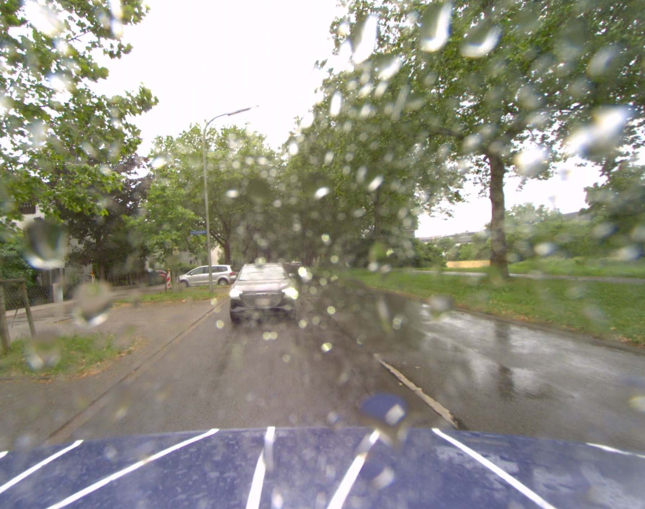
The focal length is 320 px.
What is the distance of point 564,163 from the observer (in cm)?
1678

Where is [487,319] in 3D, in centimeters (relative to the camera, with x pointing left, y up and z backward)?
(-404, -168, -888)

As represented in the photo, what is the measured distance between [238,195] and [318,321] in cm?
2162

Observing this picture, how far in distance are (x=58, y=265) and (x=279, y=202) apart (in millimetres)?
21148

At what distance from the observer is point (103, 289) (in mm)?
19973

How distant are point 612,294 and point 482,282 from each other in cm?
515

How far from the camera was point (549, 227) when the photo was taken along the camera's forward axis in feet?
168

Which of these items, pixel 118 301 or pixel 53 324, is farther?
pixel 118 301

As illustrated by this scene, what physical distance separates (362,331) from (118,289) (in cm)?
2064

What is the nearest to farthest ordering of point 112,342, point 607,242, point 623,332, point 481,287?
point 112,342
point 623,332
point 481,287
point 607,242

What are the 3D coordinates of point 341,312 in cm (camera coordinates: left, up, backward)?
(-50, -189, -1056)

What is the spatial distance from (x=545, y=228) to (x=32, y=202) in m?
58.3

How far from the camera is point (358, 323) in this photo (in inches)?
341

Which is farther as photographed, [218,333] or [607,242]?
[607,242]

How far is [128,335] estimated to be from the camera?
7.27 meters

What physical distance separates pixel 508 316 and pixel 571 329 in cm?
169

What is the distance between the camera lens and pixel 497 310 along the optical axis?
923 centimetres

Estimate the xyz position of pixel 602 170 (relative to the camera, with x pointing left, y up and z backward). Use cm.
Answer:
(-743, 227, -1021)

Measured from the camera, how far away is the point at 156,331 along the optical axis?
7721 millimetres

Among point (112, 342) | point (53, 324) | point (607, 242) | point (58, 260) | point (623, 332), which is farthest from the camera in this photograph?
point (607, 242)

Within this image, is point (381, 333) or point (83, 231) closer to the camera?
point (381, 333)

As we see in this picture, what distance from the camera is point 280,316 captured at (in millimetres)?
8485

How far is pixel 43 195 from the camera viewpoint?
6.46 metres
